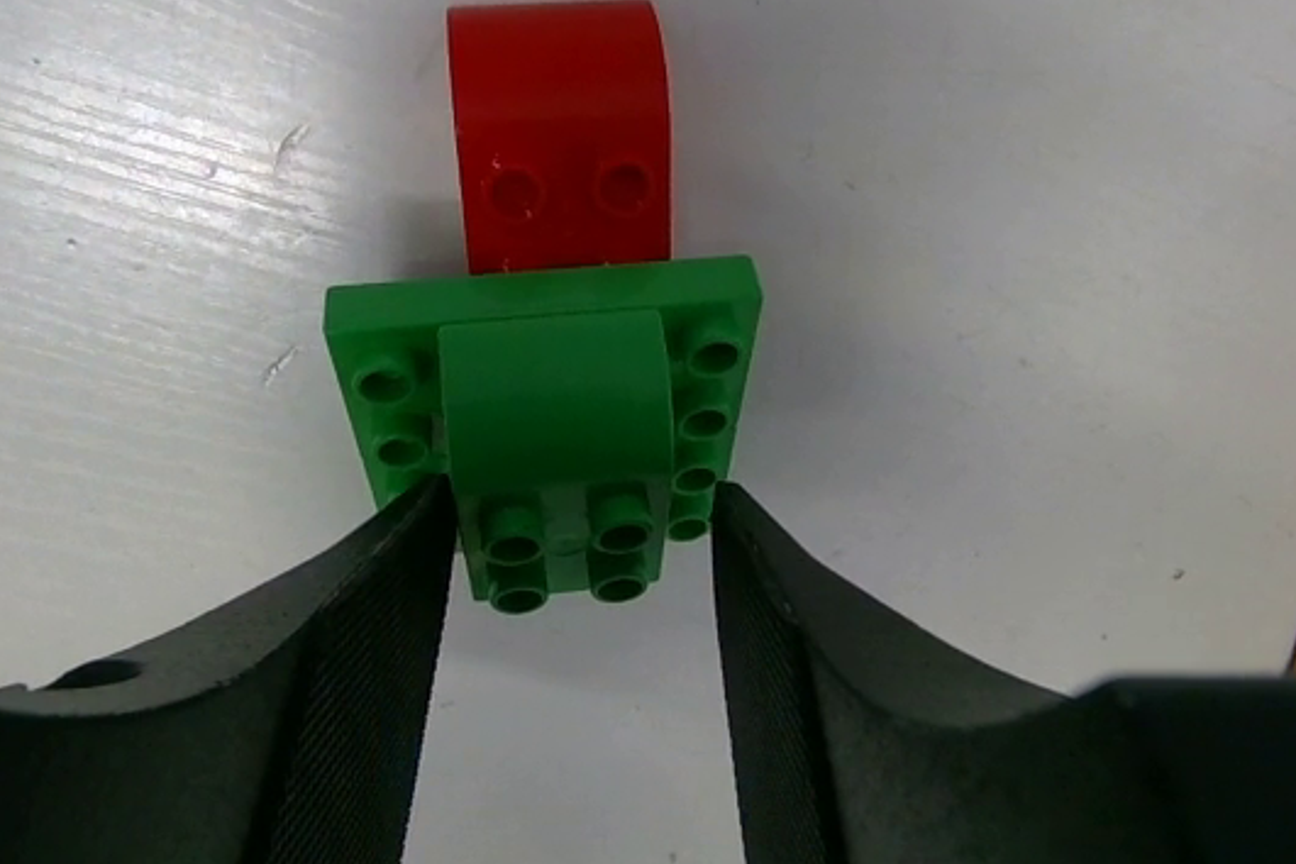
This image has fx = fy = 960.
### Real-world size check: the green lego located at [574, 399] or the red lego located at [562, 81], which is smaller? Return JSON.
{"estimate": "red lego"}

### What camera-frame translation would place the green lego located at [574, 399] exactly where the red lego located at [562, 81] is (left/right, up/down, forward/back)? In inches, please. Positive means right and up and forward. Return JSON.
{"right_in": -0.1, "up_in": 1.7, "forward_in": 0.1}

